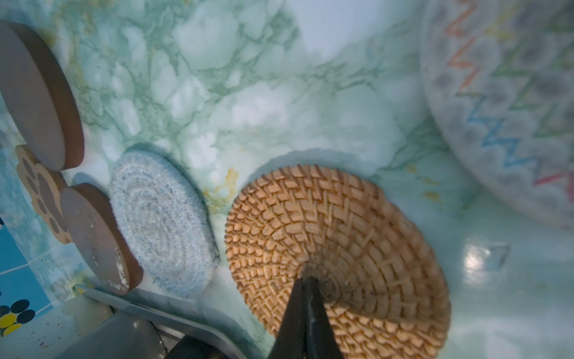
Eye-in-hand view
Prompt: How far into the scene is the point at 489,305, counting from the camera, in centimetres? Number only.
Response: 7.0

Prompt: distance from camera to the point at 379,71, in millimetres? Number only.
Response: 63

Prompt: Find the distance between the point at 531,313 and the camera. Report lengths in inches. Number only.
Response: 2.6

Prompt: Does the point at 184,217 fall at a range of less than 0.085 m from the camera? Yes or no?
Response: no

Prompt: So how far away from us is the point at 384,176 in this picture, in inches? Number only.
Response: 2.8

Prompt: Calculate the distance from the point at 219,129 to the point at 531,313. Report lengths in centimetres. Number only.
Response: 13.6

